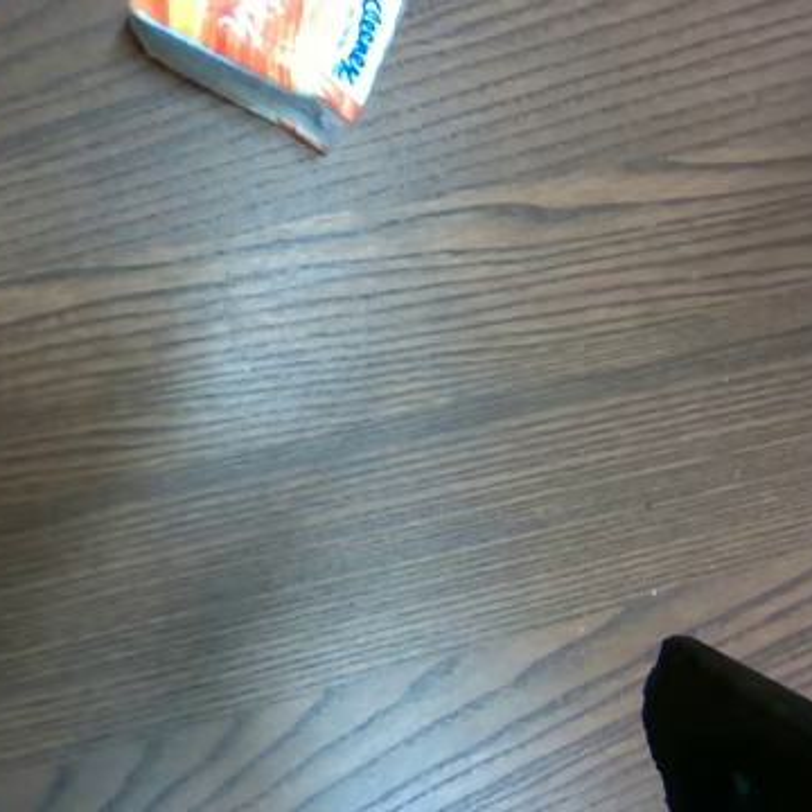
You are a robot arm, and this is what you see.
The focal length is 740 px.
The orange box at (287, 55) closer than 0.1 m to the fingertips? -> nope
